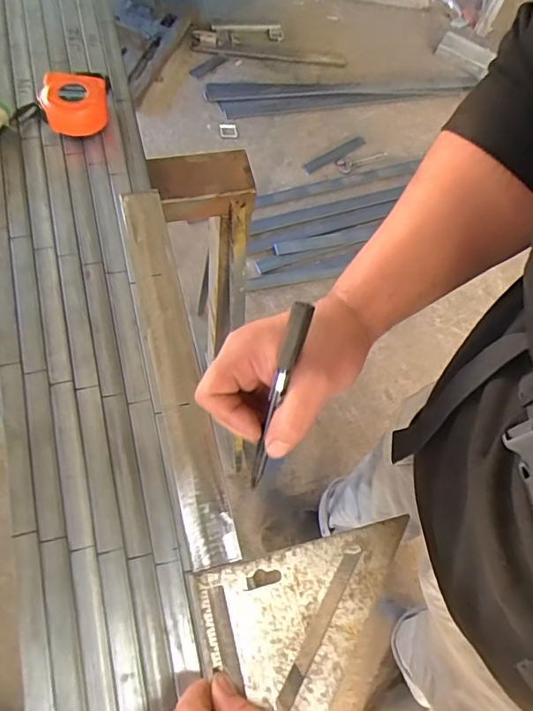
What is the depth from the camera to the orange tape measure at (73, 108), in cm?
53.5
